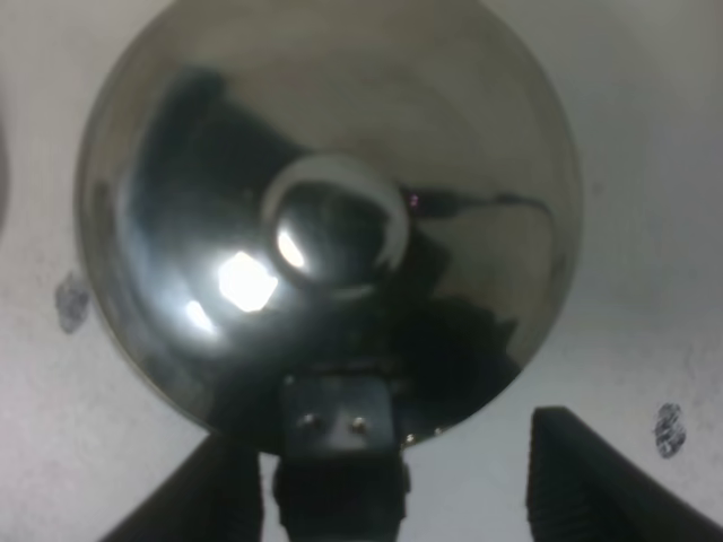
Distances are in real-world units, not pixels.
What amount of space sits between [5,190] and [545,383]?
0.157 meters

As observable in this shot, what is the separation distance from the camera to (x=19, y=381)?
0.193 meters

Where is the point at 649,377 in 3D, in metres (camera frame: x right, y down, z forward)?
(0.081, 0.030, 0.196)

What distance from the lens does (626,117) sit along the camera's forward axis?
0.189 metres

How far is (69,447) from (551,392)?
0.137 meters

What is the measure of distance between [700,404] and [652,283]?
0.038m

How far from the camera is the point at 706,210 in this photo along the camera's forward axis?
192mm

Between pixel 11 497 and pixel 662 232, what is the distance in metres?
0.197

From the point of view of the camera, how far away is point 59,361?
192 millimetres

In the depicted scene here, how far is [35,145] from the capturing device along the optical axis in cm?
18.6

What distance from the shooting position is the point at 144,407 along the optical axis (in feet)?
0.636

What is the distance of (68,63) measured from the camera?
18.4 centimetres

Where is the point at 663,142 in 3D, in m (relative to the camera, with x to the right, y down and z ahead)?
(0.082, -0.036, 0.190)

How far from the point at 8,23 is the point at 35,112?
0.024 m

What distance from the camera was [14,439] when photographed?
0.194 meters

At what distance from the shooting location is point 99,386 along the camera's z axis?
19.3 centimetres

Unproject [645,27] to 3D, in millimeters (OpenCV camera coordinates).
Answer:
(75, -66, 186)

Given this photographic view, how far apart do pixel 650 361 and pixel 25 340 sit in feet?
0.571
